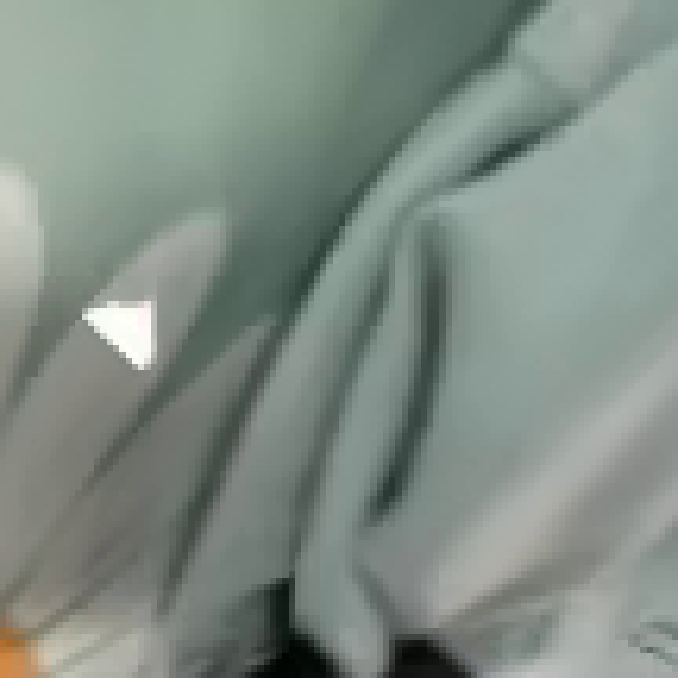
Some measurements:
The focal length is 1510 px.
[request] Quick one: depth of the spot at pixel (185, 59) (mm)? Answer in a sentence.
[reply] It's 130 mm away.
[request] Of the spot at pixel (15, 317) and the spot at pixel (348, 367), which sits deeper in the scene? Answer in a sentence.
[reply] That's the spot at pixel (348, 367).
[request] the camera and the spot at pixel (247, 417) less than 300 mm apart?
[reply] yes
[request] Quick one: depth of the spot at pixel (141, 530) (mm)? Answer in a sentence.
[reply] That's 158 mm.
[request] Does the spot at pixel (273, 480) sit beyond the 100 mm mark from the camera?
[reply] yes
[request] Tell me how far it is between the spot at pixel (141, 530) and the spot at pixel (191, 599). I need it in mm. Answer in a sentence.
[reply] The distance is about 12 mm.
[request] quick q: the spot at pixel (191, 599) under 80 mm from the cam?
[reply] no
